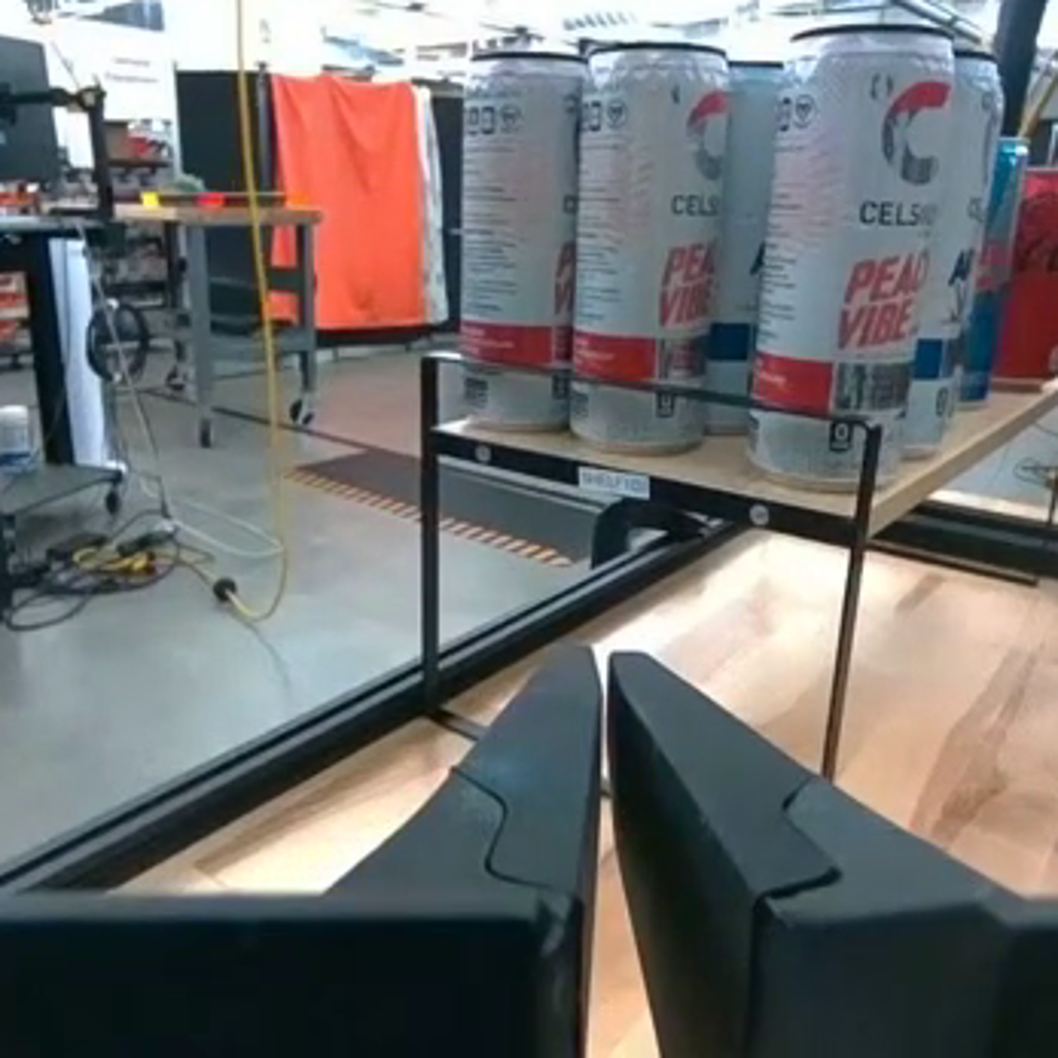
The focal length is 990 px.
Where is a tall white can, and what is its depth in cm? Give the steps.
Pixel: (974, 86)
Edge pixels: (927, 452), (983, 50)
Size in the image = √((983 - 927)² + (452 - 50)²) = 406 px
Real size ≈ 15.4 cm
Distance from the camera = focal length · real size / size in the image = 990 · 15.4 / 406 = 37.6 cm
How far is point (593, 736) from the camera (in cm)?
8.1
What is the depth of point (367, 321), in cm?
552.9
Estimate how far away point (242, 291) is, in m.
4.554
